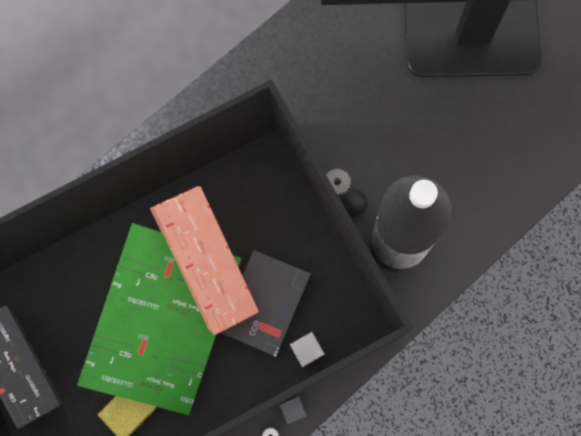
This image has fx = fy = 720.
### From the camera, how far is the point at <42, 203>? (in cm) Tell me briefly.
That's 99.6 centimeters.

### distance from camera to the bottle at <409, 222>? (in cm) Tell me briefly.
The camera is 86.9 centimeters from the bottle at <409, 222>.

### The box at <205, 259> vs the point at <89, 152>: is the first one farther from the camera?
no

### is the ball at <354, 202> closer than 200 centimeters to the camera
yes

